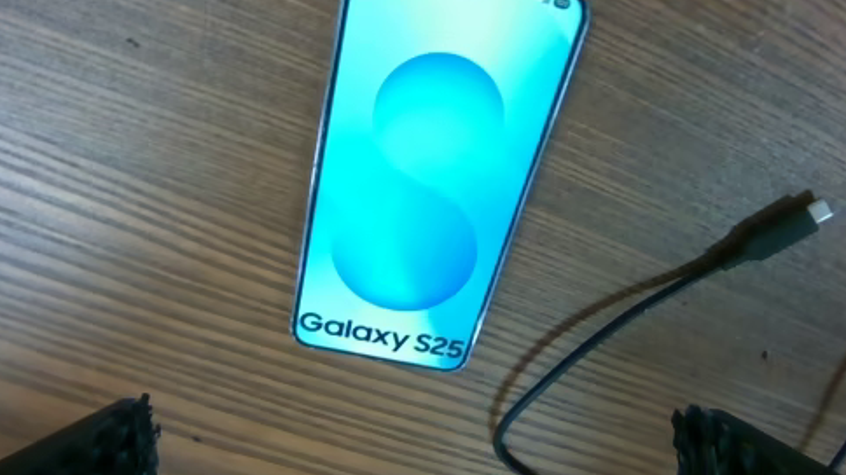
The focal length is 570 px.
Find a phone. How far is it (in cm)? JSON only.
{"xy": [460, 30], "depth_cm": 16.7}
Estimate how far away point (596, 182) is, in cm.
19.9
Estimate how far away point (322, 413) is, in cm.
24.7
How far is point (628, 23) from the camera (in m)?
0.174
